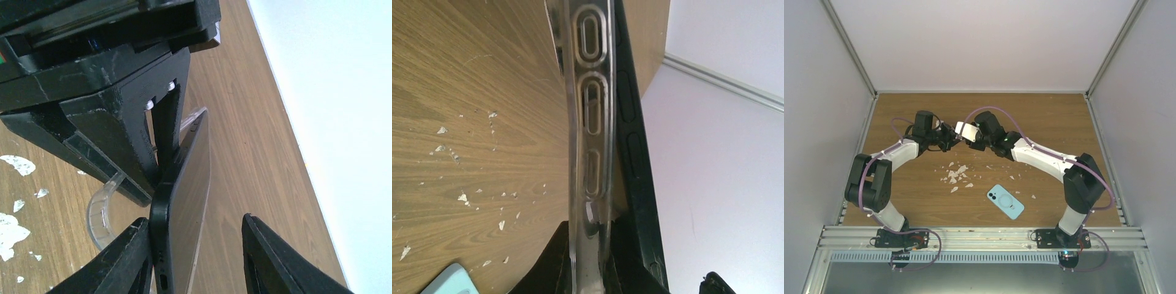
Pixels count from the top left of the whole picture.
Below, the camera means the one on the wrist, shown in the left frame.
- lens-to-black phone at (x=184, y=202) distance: 108 millimetres
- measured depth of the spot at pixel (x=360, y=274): 434 millimetres
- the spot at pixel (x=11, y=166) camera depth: 207 millimetres
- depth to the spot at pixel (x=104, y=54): 64 millimetres
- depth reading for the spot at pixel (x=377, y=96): 374 millimetres
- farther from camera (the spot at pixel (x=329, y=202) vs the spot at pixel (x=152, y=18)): The spot at pixel (x=329, y=202)
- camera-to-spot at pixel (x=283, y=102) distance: 475 millimetres
